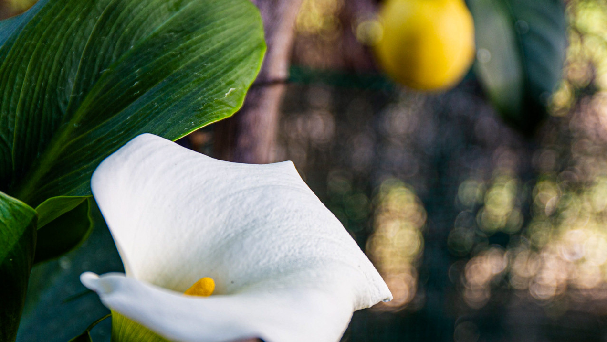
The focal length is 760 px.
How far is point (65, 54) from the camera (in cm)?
32.6
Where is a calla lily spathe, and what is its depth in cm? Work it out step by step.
Pixel: (230, 249)
Endpoints: (92, 190), (374, 304)
Size in the image = sqrt((374 - 92)^2 + (304 - 190)^2) = 304 px
Physical size ≈ 10.7 cm
Depth = focal length * physical size / size in the image = 760 * 10.7 / 304 = 26.7 cm
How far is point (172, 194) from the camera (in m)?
0.278
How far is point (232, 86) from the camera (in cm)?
32.3
